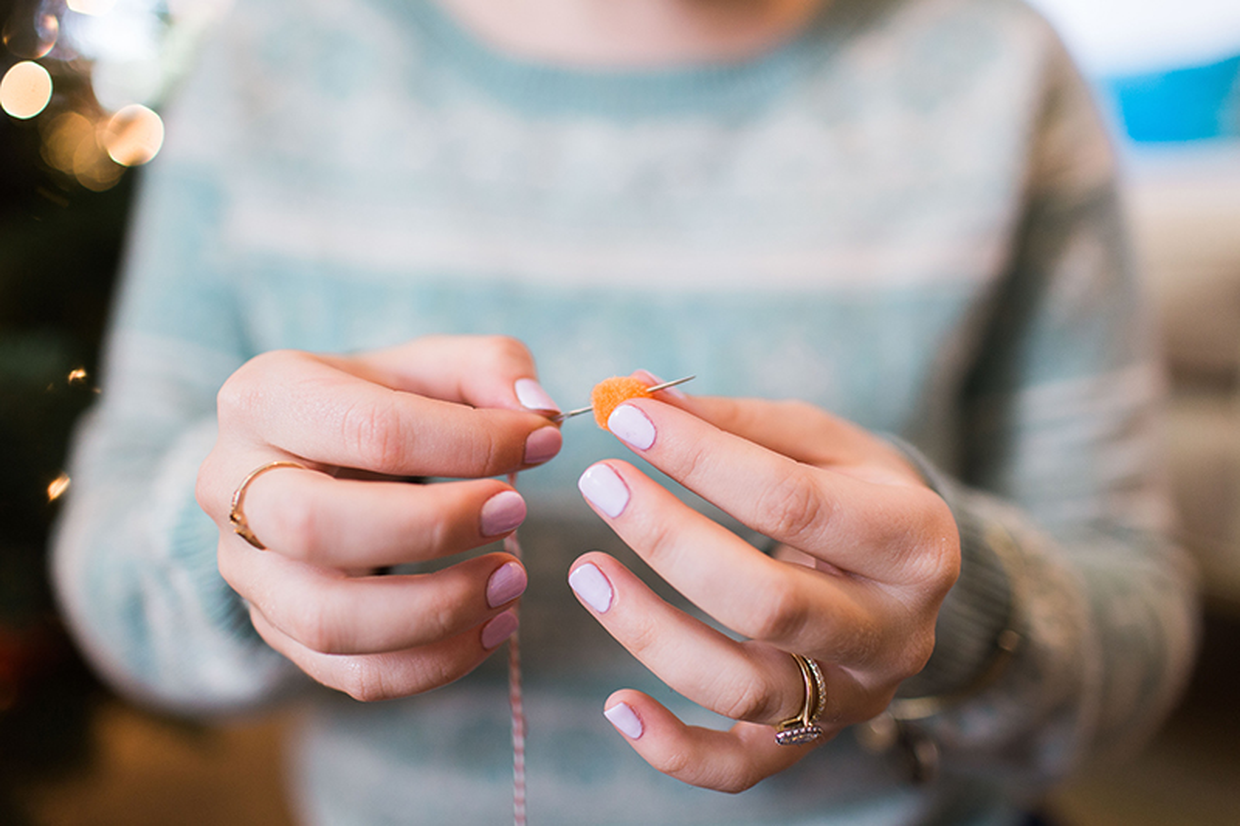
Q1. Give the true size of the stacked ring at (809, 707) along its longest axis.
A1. 0.9 inches

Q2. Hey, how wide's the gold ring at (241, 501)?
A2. 0.8 inches

